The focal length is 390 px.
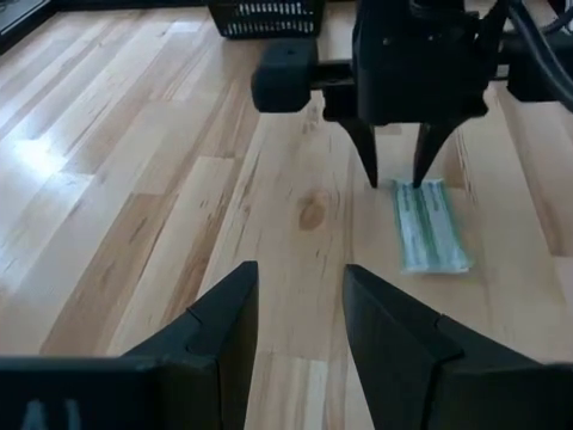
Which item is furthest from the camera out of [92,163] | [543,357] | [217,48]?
[217,48]

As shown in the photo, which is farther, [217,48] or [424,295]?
[217,48]

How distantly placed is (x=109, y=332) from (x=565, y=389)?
249 mm

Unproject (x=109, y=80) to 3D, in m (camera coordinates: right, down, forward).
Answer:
(-0.214, -0.162, 0.457)

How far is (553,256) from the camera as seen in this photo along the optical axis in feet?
0.831

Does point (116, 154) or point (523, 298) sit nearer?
point (523, 298)

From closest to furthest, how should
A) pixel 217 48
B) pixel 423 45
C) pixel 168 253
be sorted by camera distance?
pixel 423 45, pixel 168 253, pixel 217 48

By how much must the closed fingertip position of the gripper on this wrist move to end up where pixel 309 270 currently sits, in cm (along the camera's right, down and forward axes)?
(0.9, 1.7, 14.9)

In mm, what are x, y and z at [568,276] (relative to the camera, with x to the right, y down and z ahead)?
(174, 38, 243)

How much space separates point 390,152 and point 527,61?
0.434 feet

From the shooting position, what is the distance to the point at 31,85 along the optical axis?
0.466 meters

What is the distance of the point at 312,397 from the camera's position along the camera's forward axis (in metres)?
0.205

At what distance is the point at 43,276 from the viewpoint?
26.9 cm

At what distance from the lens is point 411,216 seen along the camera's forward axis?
0.927 ft

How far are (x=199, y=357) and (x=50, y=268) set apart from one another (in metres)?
0.270

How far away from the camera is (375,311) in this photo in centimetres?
8.1

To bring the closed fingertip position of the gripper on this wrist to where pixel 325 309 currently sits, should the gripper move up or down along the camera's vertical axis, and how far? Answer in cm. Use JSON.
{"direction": "down", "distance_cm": 3.9}

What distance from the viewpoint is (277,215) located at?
293 millimetres

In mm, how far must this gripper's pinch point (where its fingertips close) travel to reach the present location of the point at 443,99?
125

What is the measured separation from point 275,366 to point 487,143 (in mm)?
254

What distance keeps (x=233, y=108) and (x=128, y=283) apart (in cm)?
21.4

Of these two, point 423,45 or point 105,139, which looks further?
point 105,139

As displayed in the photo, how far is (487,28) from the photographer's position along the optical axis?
0.190 m

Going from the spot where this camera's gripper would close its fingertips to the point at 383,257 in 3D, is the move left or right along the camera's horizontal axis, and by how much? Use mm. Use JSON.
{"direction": "right", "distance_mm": 59}

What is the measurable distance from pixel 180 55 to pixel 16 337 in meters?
0.377

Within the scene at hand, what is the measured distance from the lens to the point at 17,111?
0.426 m

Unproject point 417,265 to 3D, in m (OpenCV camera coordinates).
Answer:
(0.085, 0.033, 0.255)
